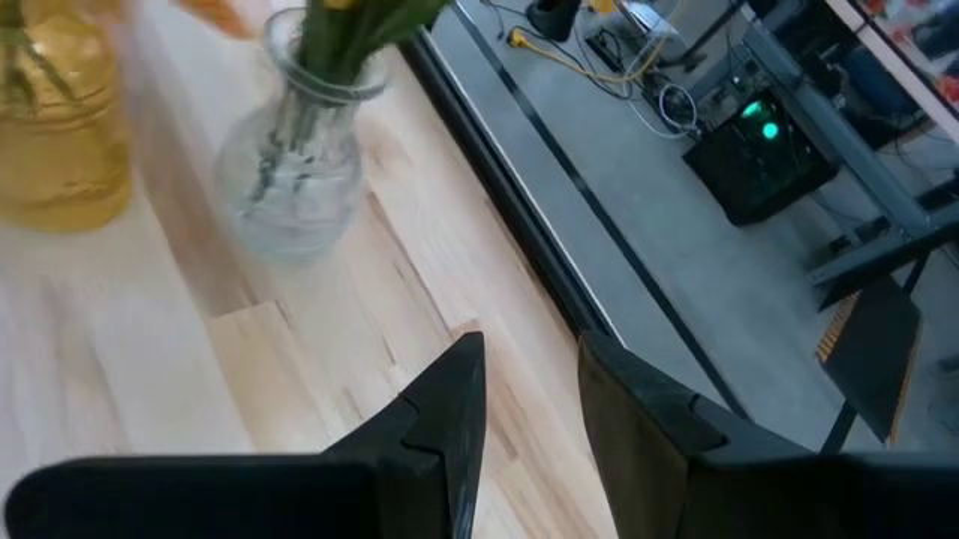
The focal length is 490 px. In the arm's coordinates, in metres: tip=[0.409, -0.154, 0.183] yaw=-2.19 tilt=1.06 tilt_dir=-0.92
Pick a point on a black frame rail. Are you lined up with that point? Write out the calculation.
Black frame rail: pixel (525, 226)
Going straight down, the gripper lands at: (333, 499)
Gap right in the picture ≈ 0.108 m
Gap up in the picture ≈ 0.207 m
Picture right, in the arm's axes = (cos(yaw), sin(yaw)) = (cos(-2.19), sin(-2.19)) = (-0.580, -0.814)
Picture up, in the arm's axes = (-sin(yaw), cos(yaw)) = (0.814, -0.580)
Move = gap right · picture right + gap up · picture up = 0.108 · (-0.580, -0.814) + 0.207 · (0.814, -0.580) = (0.106, -0.208) m
New position = tip + move = (0.409, -0.154) + (0.106, -0.208) = (0.515, -0.362) m
Length of the move = √(0.106² + (-0.208)²) = 0.233 m
Lined up (within 0.02 m)? 0.233 ≥ 0.02, so no
